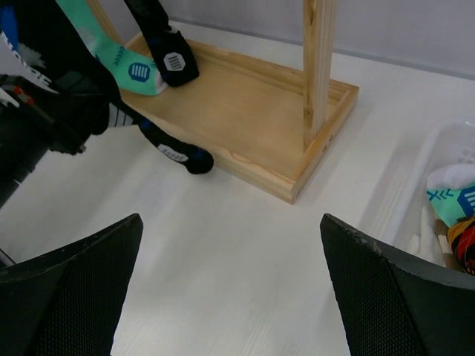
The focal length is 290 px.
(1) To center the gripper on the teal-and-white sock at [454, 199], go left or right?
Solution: right
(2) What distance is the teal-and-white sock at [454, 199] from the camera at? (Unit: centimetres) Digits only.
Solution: 38.8
